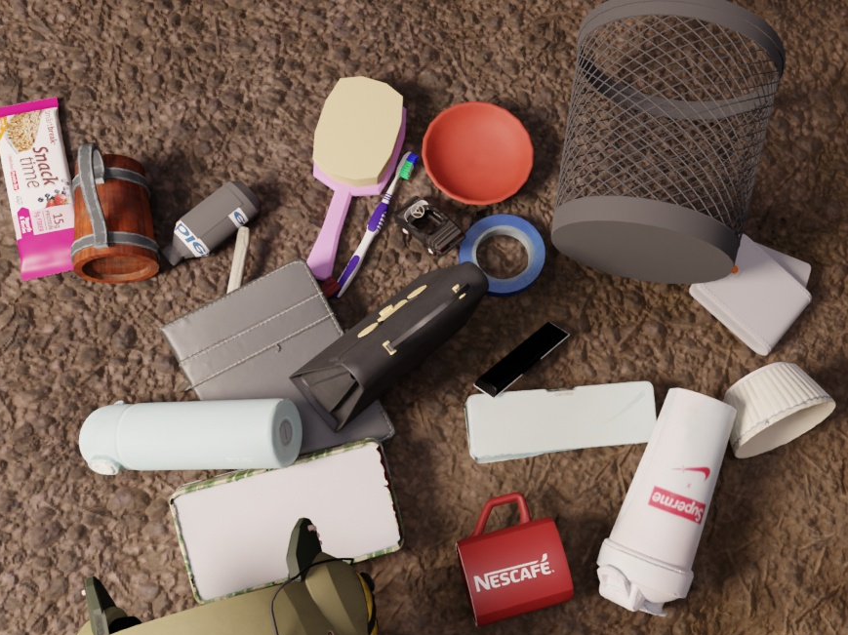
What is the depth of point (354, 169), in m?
0.95
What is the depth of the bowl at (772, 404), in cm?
93.7
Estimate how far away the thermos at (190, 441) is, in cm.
85.1
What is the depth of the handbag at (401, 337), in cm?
83.5
